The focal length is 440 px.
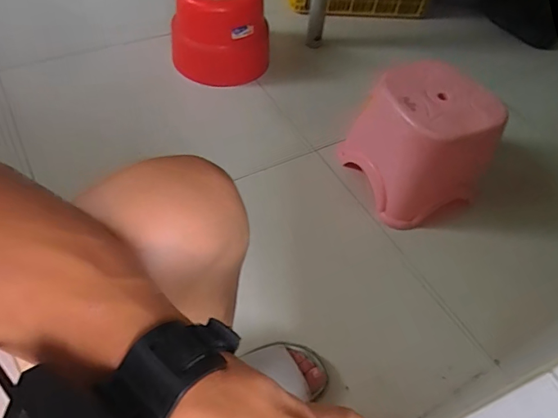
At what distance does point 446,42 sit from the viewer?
153.9cm

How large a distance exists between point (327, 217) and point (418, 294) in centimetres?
25.5

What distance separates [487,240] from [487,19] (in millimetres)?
973

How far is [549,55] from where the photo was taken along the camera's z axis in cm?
144.1

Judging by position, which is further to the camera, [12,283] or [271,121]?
[271,121]

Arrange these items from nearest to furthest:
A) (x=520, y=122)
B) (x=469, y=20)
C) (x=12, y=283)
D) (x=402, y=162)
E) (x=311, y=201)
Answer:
(x=12, y=283)
(x=402, y=162)
(x=311, y=201)
(x=520, y=122)
(x=469, y=20)

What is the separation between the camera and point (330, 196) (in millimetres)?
1031

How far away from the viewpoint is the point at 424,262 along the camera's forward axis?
3.053 feet

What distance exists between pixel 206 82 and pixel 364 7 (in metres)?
0.625

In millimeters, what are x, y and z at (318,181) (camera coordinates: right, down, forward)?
(93, -66, 1039)

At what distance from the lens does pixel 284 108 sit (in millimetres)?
1286

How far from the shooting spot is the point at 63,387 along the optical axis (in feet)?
0.635

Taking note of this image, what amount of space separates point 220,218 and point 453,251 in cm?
72.6

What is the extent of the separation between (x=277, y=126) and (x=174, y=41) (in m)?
0.365

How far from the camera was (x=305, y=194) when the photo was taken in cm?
102.4

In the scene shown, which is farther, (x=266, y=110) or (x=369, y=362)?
(x=266, y=110)

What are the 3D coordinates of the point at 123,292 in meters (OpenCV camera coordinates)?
(-0.080, 0.044, 0.228)

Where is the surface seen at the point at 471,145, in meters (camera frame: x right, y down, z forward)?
(0.368, -0.122, 0.844)

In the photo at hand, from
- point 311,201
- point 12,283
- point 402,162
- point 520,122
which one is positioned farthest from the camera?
point 520,122

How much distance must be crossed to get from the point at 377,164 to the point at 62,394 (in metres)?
0.845

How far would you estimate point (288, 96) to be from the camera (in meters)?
1.286

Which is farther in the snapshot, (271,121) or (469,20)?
(469,20)

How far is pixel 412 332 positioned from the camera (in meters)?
0.912
